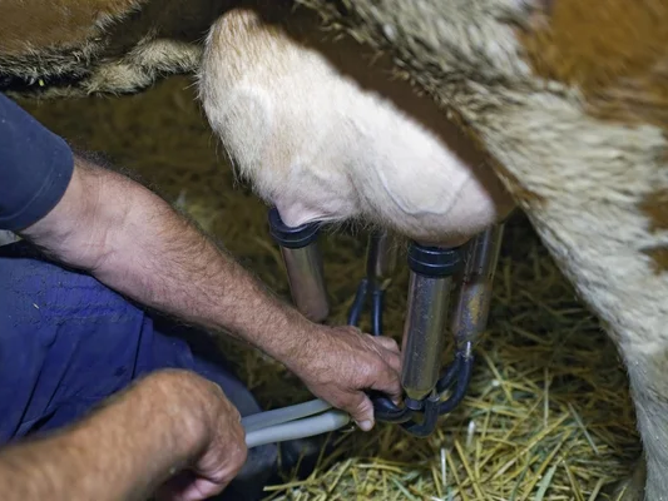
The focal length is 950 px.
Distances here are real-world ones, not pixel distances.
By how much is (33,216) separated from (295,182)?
313mm

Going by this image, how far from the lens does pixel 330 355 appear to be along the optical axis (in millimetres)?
1274

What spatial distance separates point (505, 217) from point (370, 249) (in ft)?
1.32

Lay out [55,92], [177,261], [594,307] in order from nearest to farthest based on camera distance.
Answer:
[594,307] < [177,261] < [55,92]

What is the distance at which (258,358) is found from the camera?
5.61ft

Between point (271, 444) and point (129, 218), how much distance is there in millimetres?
505

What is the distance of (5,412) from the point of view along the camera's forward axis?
46.3 inches

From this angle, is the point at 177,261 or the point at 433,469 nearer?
the point at 177,261

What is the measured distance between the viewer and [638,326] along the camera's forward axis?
3.31 ft

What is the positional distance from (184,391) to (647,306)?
0.49 m

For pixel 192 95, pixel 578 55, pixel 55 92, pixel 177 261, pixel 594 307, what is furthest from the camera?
pixel 192 95

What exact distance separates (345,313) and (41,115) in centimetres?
100

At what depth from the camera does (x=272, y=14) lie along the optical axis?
111 centimetres

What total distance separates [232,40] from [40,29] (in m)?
0.30

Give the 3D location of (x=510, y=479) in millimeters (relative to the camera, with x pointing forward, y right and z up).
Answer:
(1495, 279, -361)

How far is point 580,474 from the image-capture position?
1489 millimetres

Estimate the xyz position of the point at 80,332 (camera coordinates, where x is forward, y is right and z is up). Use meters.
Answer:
(1.27, -0.34, -0.11)

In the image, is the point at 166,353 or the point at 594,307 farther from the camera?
the point at 166,353

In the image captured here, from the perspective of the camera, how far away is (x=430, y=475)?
1.52 meters

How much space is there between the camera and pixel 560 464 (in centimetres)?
151

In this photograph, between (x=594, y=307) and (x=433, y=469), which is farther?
(x=433, y=469)

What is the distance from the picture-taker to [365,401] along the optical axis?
1.32 metres

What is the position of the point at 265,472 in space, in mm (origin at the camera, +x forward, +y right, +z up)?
(1497, -109, -352)
